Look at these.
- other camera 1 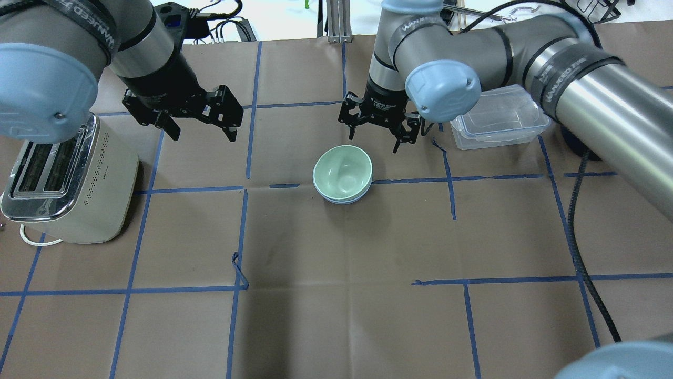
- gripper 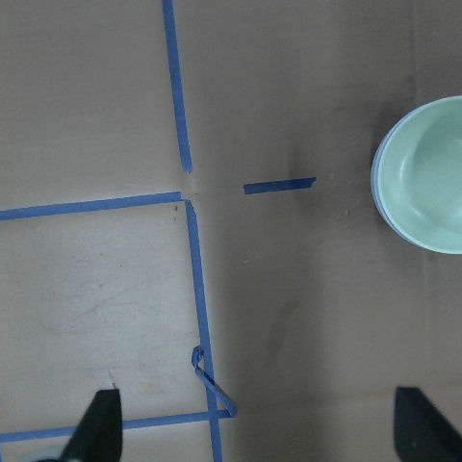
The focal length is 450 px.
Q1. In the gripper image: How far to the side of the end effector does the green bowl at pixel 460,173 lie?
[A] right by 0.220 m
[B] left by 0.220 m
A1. A

